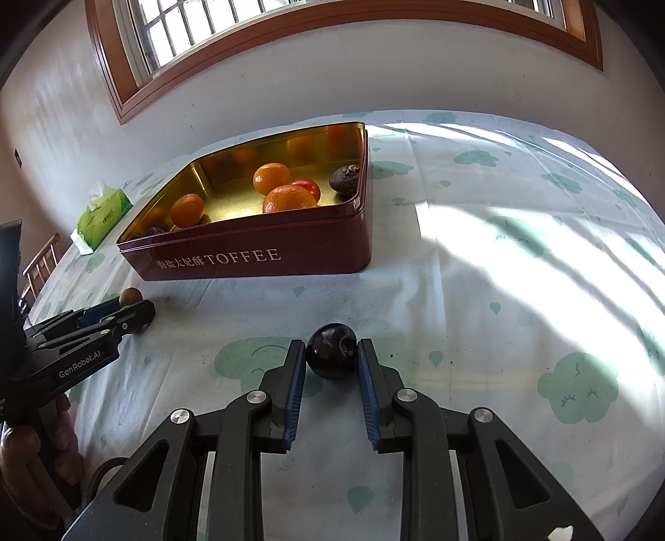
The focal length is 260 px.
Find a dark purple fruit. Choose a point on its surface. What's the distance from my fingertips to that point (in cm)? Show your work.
Where the fingertips would meet: at (332, 352), depth ~ 12.9 cm
Dark purple fruit: at (331, 353), depth ~ 11.0 cm
Forward = object depth - fingertip depth = 11.0 - 12.9 = -1.9 cm
Right of the fingertips ~ -0.1 cm
Down from the fingertips ~ -0.5 cm
Straight-line distance = sqrt(forward**2 + right**2 + down**2) = sqrt((-1.9)**2 + (-0.1)**2 + (-0.5)**2) = 2.0 cm
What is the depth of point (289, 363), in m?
0.100
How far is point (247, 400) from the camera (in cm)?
7.5
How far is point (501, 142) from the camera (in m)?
0.271
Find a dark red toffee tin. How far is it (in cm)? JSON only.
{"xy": [328, 237], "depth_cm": 14.5}
